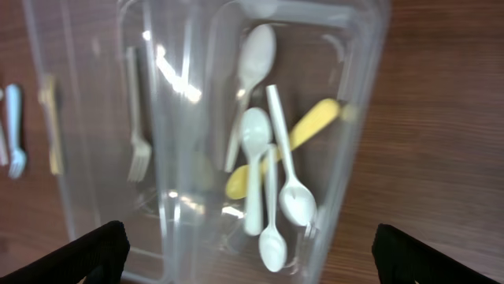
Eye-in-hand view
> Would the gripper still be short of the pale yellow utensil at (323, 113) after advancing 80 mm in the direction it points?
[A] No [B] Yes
B
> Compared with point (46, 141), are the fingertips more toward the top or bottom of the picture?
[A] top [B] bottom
B
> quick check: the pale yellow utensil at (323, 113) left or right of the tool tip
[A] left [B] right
B
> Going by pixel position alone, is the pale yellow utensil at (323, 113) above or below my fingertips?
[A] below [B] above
B
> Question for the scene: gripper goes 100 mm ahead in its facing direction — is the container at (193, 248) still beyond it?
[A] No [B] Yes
B
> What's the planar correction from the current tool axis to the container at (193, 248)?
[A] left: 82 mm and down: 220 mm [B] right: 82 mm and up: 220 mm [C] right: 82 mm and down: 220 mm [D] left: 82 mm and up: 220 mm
A
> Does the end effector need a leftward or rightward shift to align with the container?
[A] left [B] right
A
